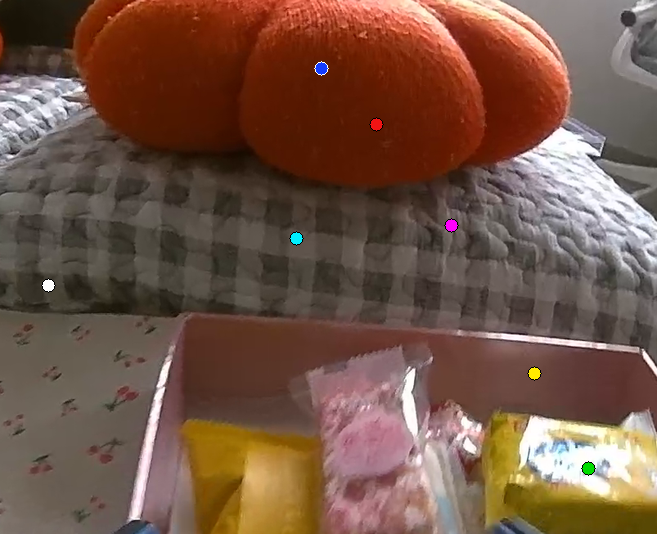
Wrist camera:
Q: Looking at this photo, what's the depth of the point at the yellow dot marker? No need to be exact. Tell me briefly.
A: About 307 mm from the camera.
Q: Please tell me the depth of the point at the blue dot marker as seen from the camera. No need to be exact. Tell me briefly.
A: Estimated at 318 mm.
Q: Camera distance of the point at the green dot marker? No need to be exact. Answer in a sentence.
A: It's roughly 194 mm from the lens.
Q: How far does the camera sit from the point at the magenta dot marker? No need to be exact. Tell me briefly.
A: 377 mm from the camera.
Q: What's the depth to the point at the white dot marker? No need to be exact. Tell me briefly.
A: Around 339 mm.
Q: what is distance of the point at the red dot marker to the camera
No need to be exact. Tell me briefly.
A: 329 mm, roughly.
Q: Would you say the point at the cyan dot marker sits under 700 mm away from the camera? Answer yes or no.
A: Yes
